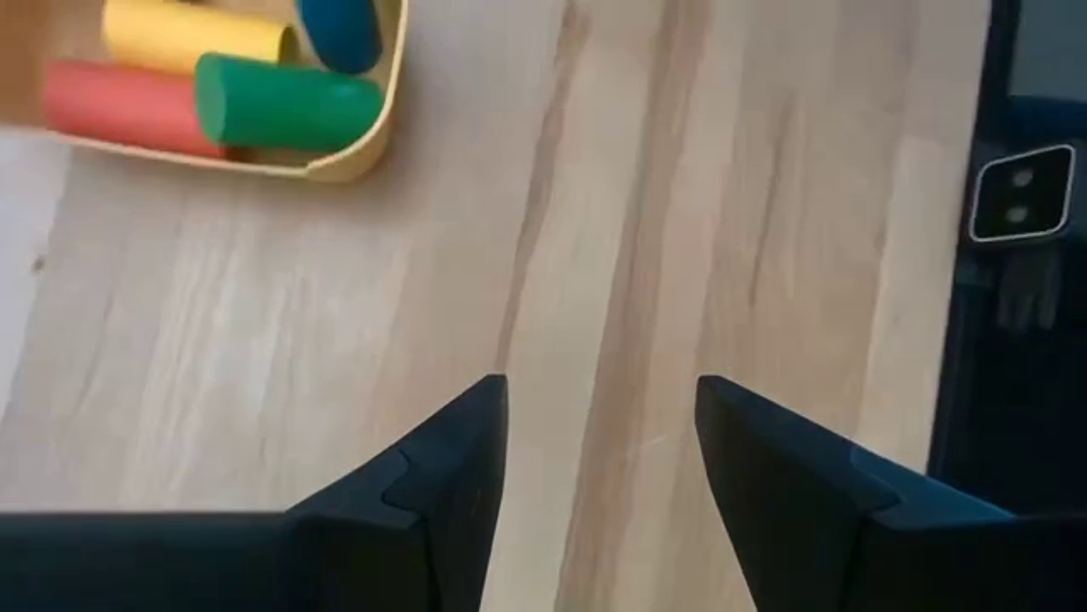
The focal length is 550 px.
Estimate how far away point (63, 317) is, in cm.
21.7
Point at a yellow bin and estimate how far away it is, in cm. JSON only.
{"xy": [51, 31], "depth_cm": 20.9}
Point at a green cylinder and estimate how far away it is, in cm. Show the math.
Position in the image: (292, 107)
Edges: (281, 147), (292, 66)
Apparent size = √((292 - 281)² + (147 - 66)²) = 82 px
Actual size ≈ 2.9 cm
Distance from the camera = focal length · actual size / apparent size = 550 · 2.9 / 82 = 19.5 cm
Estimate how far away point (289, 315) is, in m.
0.232
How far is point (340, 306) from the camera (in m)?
0.236
